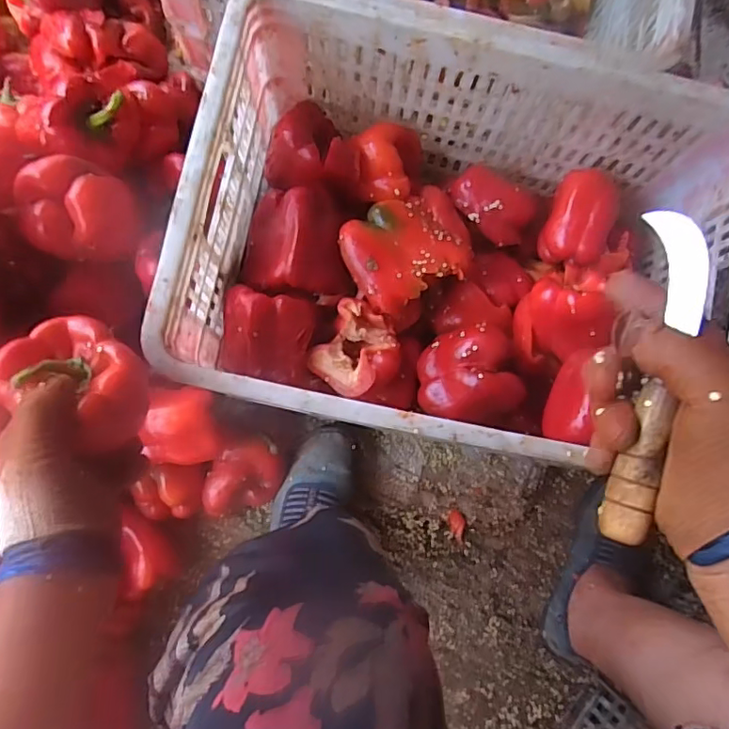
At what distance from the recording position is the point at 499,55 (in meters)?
0.521

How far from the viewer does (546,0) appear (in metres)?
0.737

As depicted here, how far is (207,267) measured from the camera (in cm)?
54.7

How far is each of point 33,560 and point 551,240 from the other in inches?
22.75

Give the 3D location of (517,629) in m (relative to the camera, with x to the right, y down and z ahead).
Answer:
(0.196, 0.338, 0.713)

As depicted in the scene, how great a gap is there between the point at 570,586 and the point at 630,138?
1.668 feet

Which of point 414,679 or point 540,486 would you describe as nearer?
point 414,679

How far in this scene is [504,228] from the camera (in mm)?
659

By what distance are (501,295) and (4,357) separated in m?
0.477

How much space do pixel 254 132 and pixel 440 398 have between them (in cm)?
33.6

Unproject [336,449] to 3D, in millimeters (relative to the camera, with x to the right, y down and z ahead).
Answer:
(-34, 105, 705)

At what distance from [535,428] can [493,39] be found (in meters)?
0.381

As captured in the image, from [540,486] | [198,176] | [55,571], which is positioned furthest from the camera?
[540,486]

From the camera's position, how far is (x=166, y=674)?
33.9 centimetres

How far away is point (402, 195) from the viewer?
632 millimetres

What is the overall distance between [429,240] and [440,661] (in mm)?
511

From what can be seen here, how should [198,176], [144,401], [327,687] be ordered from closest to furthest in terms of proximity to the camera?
1. [327,687]
2. [144,401]
3. [198,176]

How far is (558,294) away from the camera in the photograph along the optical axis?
0.583m

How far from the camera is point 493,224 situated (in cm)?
65.5

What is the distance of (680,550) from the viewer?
0.280m

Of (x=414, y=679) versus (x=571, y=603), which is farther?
(x=571, y=603)

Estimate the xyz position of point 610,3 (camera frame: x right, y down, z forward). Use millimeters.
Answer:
(306, -448, 716)

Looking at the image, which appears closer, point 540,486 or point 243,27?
point 243,27
